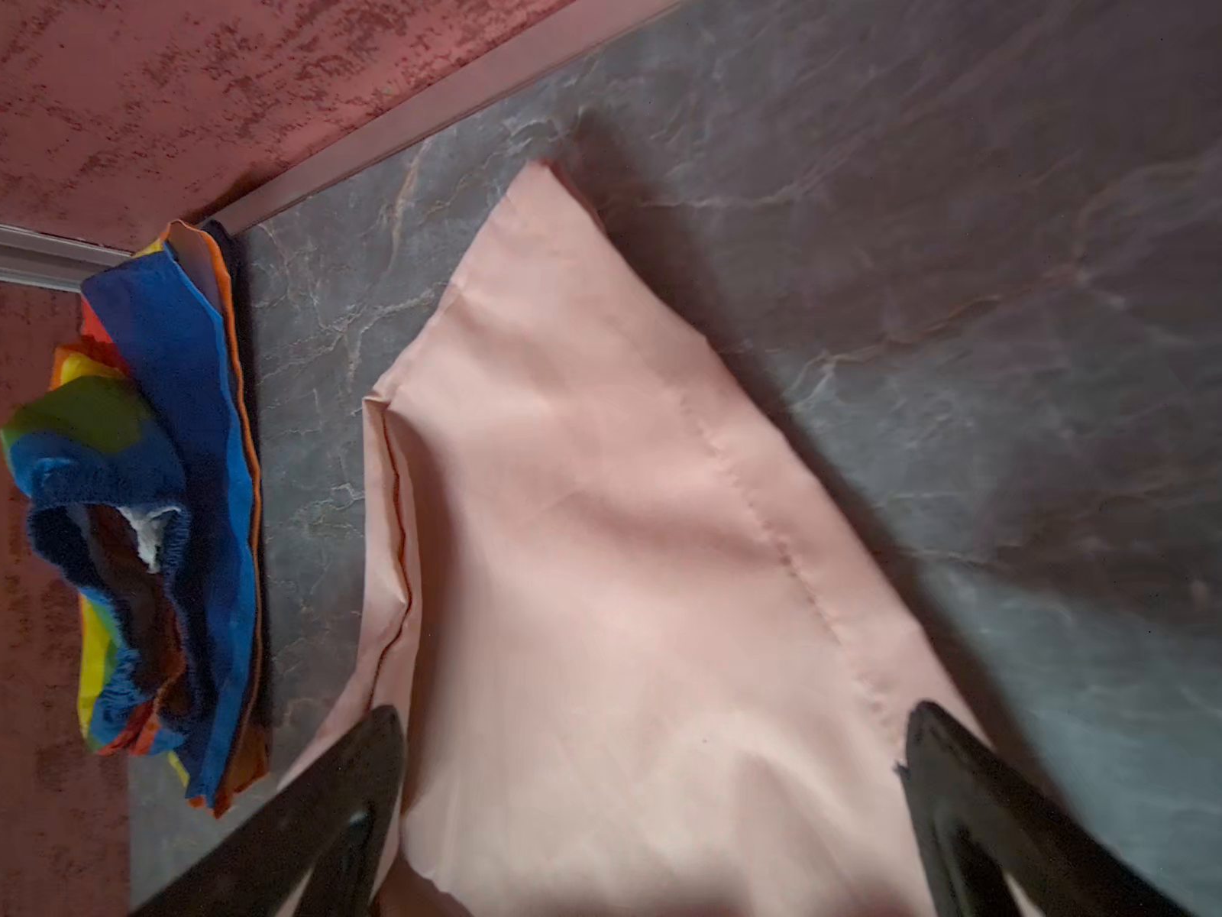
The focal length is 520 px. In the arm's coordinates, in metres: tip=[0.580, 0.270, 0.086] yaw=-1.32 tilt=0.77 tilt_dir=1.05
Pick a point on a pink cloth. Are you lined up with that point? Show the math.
Pink cloth: at (648, 654)
Where the gripper would land if lowered vertically: (746, 657)
Error right in the image ≈ -0.029 m
Error up in the image ≈ -0.004 m
Image right, in the arm's axes = (cos(yaw), sin(yaw)) = (cos(-1.32), sin(-1.32)) = (0.248, -0.969)
Image up, in the arm's axes = (-sin(yaw), cos(yaw)) = (0.969, 0.248)
Move = error right × image right + error up × image up = -0.029 × (0.248, -0.969) + (-0.004) × (0.969, 0.248) = (-0.011, 0.027) m
Target = tip + move = (0.580, 0.270) + (-0.011, 0.027) = (0.569, 0.297) m
Distance to move = √((-0.011)² + 0.027²) = 0.029 m
Lined up (within 0.02 m)? 0.029 ≥ 0.02, so no
